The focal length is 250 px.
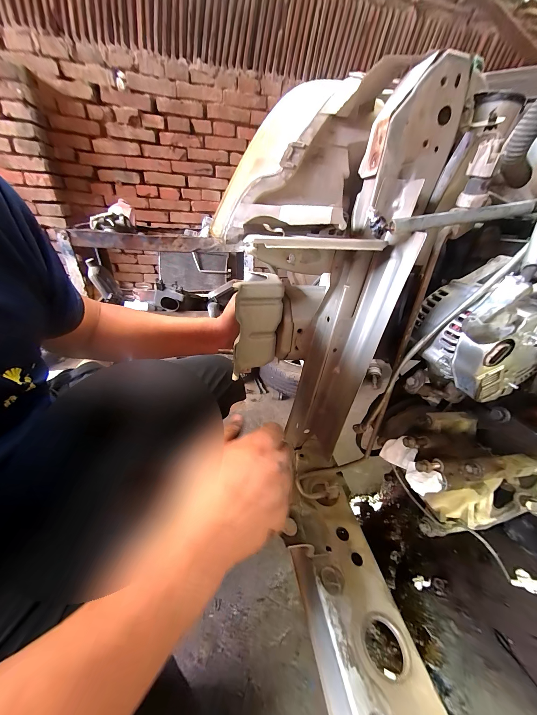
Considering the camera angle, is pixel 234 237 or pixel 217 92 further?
pixel 217 92

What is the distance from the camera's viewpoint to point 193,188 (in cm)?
144.7

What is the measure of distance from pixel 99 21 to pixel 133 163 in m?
0.480

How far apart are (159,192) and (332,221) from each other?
159.7cm

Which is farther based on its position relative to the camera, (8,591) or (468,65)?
(8,591)

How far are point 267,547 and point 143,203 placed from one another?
5.835 feet

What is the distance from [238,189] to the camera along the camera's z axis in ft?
0.802

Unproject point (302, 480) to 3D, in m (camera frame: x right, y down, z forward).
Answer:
(0.052, 0.188, 0.378)

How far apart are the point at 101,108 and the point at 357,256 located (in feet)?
5.549

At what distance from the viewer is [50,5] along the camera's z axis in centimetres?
102.9

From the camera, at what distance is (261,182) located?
24.2 centimetres

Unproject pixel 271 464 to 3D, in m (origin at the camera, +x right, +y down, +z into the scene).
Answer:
(0.002, 0.096, 0.223)

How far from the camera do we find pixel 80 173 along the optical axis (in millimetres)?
1320

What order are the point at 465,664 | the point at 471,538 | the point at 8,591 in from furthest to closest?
the point at 471,538 → the point at 465,664 → the point at 8,591

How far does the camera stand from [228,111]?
50.93 inches

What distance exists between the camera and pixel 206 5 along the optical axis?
1123mm

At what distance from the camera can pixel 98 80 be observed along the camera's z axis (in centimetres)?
115.5

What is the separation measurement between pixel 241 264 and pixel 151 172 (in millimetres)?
675

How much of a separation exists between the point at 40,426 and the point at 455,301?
1.908ft

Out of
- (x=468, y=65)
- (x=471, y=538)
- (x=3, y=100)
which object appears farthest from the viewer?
(x=3, y=100)

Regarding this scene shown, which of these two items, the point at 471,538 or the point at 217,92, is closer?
the point at 471,538

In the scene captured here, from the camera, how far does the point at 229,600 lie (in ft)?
2.129

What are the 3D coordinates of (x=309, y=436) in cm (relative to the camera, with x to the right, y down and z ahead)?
(7.1, 13.7, 43.3)
